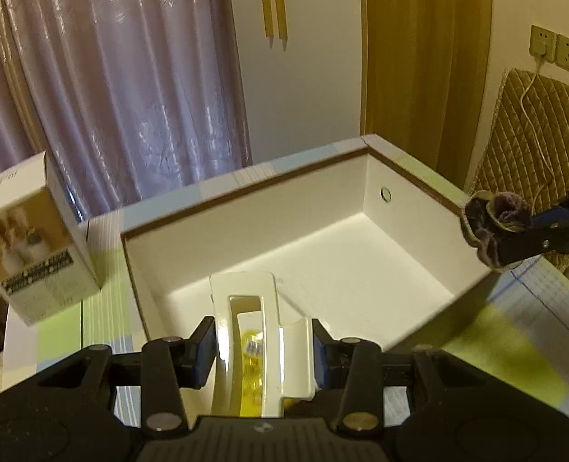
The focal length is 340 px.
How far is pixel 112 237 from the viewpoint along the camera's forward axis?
1.672 ft

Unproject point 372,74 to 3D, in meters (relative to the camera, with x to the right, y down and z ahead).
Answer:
(0.193, -0.338, 0.653)

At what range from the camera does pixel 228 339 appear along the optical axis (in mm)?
135

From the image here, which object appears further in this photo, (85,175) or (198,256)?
(85,175)

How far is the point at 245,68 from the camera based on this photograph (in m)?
1.224

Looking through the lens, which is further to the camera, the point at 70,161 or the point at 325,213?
the point at 70,161

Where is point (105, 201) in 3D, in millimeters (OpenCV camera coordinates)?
(-813, -143, 1380)

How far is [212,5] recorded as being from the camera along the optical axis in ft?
3.602

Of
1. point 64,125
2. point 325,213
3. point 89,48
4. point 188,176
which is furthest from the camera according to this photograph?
point 188,176

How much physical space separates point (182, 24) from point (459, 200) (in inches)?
46.41

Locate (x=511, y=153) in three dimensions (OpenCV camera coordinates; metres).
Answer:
(0.651, -0.226, 0.786)

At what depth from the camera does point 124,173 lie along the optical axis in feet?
4.525

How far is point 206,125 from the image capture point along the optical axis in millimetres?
1423

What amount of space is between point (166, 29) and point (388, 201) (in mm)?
1150

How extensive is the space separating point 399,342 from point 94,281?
0.392 meters

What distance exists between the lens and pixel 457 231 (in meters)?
0.354

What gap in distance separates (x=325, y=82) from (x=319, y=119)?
0.124 metres

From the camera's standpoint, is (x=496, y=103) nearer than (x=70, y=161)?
Yes

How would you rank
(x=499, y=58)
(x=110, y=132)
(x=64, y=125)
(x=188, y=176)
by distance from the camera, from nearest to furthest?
1. (x=499, y=58)
2. (x=64, y=125)
3. (x=110, y=132)
4. (x=188, y=176)

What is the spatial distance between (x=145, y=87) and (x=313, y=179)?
1112mm

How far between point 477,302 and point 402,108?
580mm

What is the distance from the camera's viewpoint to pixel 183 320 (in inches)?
15.10

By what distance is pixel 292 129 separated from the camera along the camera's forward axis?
1.068 meters
